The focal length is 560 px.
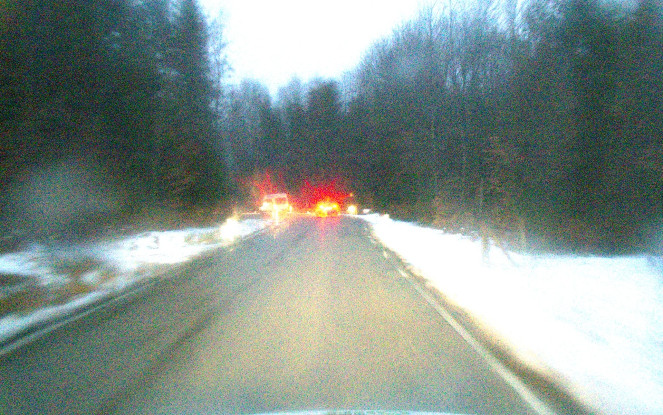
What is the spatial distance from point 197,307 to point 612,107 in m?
25.7

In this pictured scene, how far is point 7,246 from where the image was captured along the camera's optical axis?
12880 millimetres

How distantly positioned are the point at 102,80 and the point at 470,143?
21422 millimetres

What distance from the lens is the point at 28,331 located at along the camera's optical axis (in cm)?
769

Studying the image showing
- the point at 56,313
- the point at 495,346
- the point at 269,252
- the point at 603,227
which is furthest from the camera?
the point at 603,227

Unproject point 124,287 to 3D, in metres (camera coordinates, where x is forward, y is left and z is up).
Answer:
(11.46, 4.37, -1.63)

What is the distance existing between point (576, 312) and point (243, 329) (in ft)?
17.9

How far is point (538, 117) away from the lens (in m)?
26.2

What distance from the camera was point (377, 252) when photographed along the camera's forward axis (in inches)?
684

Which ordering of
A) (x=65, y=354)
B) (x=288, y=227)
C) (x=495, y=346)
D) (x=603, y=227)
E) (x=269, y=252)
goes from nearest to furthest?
(x=65, y=354)
(x=495, y=346)
(x=269, y=252)
(x=603, y=227)
(x=288, y=227)

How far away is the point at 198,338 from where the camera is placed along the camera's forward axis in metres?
6.35

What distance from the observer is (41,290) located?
1077 centimetres

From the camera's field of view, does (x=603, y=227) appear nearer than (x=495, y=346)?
No

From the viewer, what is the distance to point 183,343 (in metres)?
6.14

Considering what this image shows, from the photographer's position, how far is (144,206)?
1069 inches

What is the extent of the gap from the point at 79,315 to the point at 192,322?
7.39 ft

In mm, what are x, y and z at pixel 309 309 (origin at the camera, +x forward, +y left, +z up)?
(8018, 391, -1436)

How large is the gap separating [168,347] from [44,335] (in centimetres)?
190

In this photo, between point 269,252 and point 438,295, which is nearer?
point 438,295

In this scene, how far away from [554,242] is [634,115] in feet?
45.0

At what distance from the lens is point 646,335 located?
287 inches

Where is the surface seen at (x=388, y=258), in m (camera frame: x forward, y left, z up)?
(15.78, -1.45, -1.46)

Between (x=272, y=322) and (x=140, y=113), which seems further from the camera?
(x=140, y=113)
